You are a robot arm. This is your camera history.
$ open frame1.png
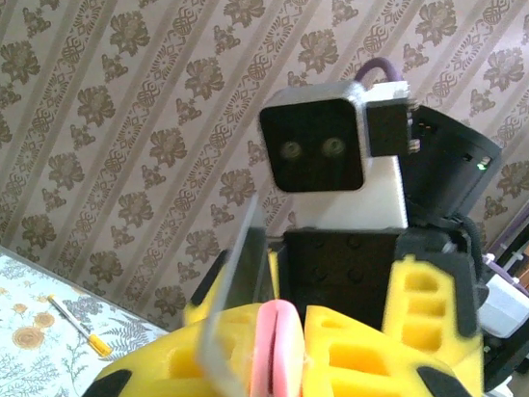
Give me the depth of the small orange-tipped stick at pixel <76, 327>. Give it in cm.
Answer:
59.7
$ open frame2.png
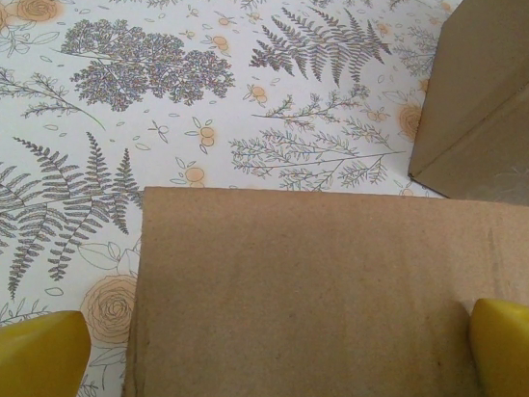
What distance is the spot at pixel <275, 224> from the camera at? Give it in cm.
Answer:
9.6
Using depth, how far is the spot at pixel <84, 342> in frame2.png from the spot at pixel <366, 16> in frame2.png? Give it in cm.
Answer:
40.8
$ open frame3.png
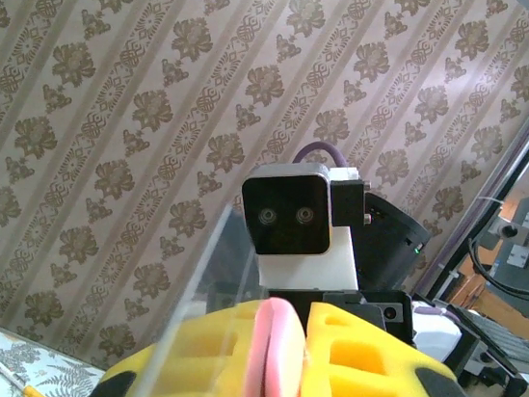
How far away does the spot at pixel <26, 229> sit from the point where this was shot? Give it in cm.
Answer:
64.4
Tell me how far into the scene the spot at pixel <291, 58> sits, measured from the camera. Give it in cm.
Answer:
63.8
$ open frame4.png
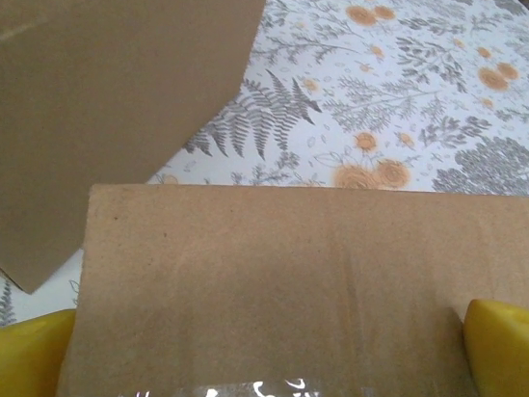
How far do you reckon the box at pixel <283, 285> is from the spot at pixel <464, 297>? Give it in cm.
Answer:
4.9
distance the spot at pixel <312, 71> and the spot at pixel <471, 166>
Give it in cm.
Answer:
18.5
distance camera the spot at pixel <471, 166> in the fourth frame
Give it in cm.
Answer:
36.5
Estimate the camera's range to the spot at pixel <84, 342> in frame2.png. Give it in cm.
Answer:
9.6
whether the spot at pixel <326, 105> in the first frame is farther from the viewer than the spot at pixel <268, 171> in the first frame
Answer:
no
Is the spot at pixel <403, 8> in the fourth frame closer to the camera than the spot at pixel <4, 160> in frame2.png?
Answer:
no
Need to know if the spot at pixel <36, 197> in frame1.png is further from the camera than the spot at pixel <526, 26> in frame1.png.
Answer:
yes
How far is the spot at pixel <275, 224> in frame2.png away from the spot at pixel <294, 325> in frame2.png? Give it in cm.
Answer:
2.5
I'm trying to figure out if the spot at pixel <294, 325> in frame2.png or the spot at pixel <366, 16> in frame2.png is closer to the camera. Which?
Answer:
spot at pixel <294, 325> in frame2.png
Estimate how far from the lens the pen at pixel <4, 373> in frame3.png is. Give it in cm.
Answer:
54.2
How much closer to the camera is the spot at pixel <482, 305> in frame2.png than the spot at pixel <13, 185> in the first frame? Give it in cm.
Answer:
60.2
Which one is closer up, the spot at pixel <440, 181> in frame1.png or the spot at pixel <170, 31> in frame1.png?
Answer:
spot at pixel <440, 181> in frame1.png
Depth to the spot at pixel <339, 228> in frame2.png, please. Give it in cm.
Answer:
10.0
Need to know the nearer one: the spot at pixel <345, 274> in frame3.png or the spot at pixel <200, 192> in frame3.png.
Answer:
spot at pixel <345, 274> in frame3.png
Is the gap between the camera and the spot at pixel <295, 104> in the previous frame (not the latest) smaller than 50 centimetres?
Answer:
no
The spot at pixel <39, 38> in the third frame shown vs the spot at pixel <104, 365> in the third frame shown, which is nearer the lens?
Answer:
spot at pixel <39, 38> in the third frame shown
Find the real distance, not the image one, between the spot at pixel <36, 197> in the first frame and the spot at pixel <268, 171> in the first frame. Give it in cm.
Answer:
43.2
